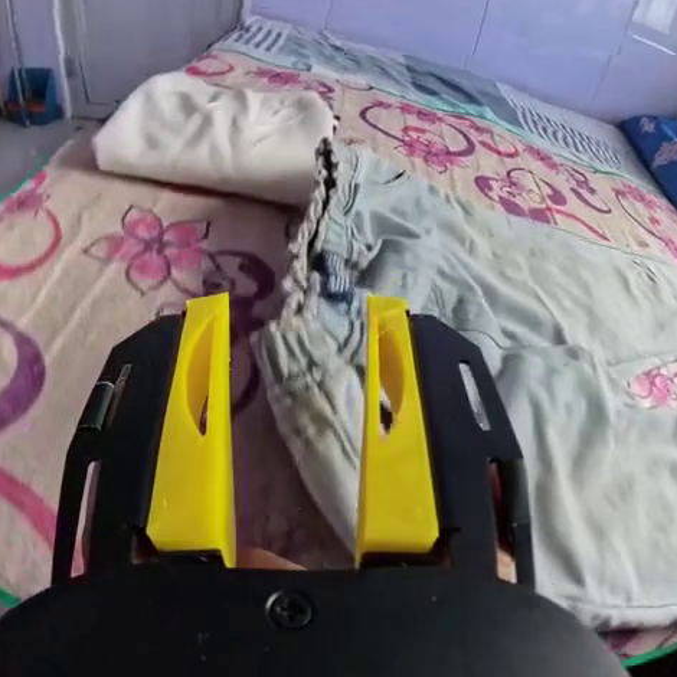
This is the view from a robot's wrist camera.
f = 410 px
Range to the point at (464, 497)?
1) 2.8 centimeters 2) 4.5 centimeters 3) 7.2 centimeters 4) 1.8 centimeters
3
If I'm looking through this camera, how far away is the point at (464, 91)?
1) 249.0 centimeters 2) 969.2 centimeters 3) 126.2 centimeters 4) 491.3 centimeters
3
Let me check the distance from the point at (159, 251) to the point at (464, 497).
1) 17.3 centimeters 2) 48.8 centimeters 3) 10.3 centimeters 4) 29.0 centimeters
2
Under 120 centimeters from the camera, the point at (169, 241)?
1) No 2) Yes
2
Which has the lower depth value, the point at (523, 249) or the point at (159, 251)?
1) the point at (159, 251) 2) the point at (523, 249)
1
